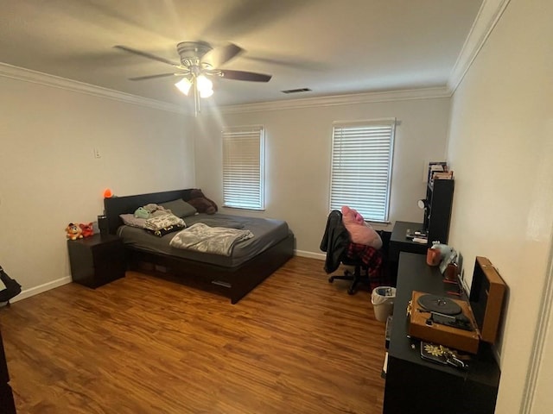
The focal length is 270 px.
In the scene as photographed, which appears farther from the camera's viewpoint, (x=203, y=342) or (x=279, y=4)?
(x=203, y=342)

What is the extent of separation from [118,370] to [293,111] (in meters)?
3.90

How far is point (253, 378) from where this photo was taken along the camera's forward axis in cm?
203

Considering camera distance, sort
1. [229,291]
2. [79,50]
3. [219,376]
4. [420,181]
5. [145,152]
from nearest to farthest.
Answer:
[219,376]
[79,50]
[229,291]
[420,181]
[145,152]

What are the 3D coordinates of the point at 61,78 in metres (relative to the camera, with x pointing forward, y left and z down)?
(3.24, 2.58, -1.54)

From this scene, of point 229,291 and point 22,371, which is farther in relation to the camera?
point 229,291

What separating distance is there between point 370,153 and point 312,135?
0.93m

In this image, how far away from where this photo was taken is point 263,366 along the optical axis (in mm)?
2143

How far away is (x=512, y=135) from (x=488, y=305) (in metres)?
0.79

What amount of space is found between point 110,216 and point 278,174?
263 cm

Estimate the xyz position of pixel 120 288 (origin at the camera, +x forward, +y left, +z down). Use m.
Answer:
(3.39, 1.96, 1.03)

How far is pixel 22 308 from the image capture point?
292cm

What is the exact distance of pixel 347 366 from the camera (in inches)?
84.4

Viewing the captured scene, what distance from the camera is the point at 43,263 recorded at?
3.29 metres

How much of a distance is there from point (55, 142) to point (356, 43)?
3570mm

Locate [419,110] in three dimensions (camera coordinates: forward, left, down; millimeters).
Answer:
(3607, -1912, -1288)

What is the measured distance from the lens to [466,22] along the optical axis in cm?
188

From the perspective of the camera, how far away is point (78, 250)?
3412 mm

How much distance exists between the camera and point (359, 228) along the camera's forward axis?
329cm

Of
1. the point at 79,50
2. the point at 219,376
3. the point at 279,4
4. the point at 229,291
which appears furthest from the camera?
the point at 229,291

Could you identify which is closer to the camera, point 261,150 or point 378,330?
point 378,330

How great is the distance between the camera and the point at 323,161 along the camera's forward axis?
14.0 ft

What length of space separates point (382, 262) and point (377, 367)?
4.50 ft
